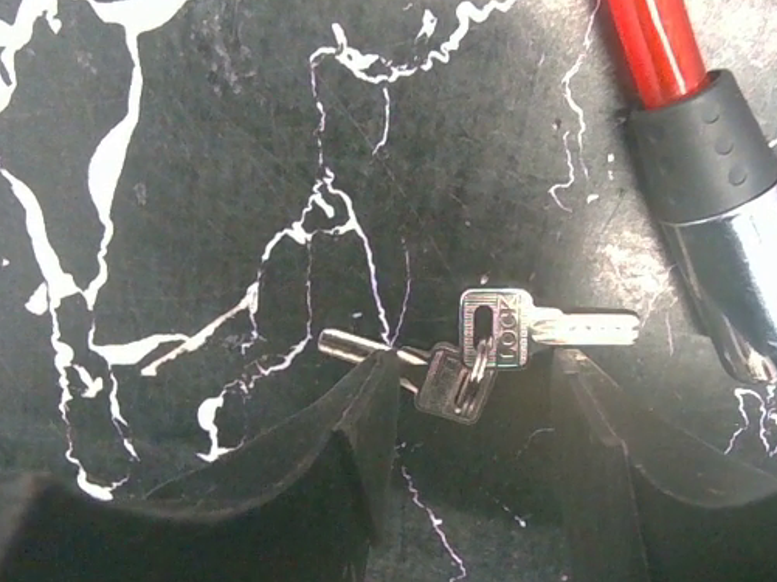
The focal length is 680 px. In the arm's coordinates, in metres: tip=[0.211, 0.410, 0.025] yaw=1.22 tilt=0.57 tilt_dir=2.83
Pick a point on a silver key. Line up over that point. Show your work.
Silver key: at (504, 318)
Where the gripper would land: (477, 354)
Gap right in the picture: about 0.006 m
Gap up in the picture: about 0.009 m
Picture right, in the arm's axes = (cos(yaw), sin(yaw)) = (cos(1.22), sin(1.22)) = (0.344, 0.939)
Picture up, in the arm's axes = (-sin(yaw), cos(yaw)) = (-0.939, 0.344)
Move = gap right * picture right + gap up * picture up = 0.006 * (0.344, 0.939) + 0.009 * (-0.939, 0.344) = (-0.006, 0.009) m
Goal = tip + move = (0.211, 0.410) + (-0.006, 0.009) = (0.205, 0.419) m
Length of the move = sqrt((-0.006)^2 + 0.009^2) = 0.011 m
Lined up already (within 0.02 m)? 0.011 < 0.02, so yes
